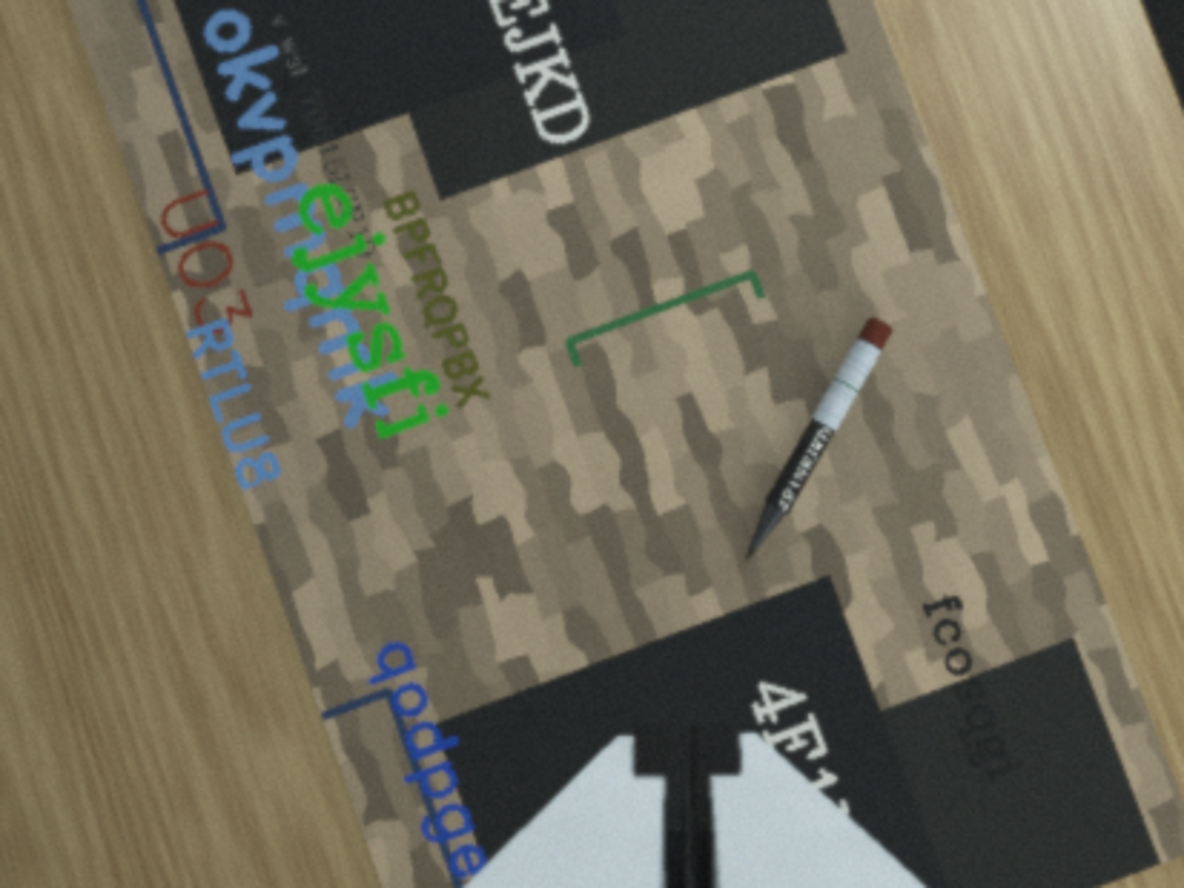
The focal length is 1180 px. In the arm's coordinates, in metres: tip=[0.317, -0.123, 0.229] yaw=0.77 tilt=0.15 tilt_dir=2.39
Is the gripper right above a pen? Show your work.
Pen: pixel (821, 428)
Going straight down, the gripper lands at: (690, 593)
Error right in the image ≈ 0.052 m
Error up in the image ≈ 0.064 m
Image right, in the arm's axes = (cos(yaw), sin(yaw)) = (cos(0.77), sin(0.77)) = (0.718, 0.696)
Image up, in the arm's axes = (-sin(yaw), cos(yaw)) = (-0.696, 0.718)
Move = error right * image right + error up * image up = 0.052 * (0.718, 0.696) + 0.064 * (-0.696, 0.718) = (-0.007, 0.082) m
Target = tip + move = (0.317, -0.123) + (-0.007, 0.082) = (0.310, -0.041) m
Length of the move = sqrt((-0.007)^2 + 0.082^2) = 0.082 m
Lined up (within 0.02 m)? 0.082 >= 0.02, so no
